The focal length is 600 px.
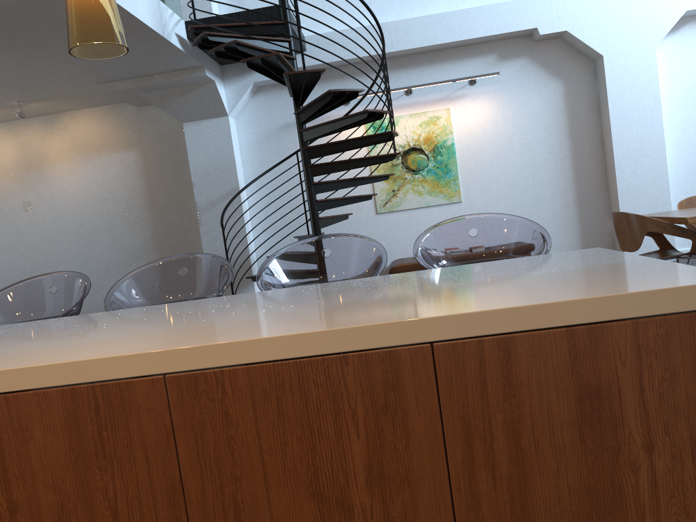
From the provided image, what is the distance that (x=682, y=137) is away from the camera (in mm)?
7440

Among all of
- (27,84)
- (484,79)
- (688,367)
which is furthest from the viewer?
(484,79)

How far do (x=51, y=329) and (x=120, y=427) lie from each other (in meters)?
0.75

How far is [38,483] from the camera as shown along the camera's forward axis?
1310mm

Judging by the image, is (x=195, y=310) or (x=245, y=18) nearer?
(x=195, y=310)

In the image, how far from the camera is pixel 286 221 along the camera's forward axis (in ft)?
26.1

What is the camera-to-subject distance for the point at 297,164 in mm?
7881

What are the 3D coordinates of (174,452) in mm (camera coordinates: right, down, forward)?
(-368, 405, 1277)

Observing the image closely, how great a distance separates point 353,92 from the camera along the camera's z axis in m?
5.61

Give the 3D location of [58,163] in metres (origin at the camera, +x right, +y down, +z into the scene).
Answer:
(-3.92, -1.32, 8.16)

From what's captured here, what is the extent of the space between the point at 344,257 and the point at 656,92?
6.18 m

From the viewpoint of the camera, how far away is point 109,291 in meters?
2.49

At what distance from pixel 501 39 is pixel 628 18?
1455 millimetres

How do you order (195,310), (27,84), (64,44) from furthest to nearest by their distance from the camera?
(27,84), (64,44), (195,310)

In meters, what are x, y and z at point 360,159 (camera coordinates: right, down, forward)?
(0.13, -1.07, 6.35)

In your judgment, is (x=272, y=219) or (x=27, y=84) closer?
(x=27, y=84)

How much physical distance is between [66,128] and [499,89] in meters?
5.74

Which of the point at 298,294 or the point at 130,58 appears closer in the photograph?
the point at 298,294

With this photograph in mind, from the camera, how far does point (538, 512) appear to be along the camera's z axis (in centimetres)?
122

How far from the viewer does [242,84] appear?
7554mm

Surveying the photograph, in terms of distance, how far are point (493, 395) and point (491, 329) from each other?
14cm

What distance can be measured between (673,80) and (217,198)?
5851mm

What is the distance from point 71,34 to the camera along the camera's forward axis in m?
1.52
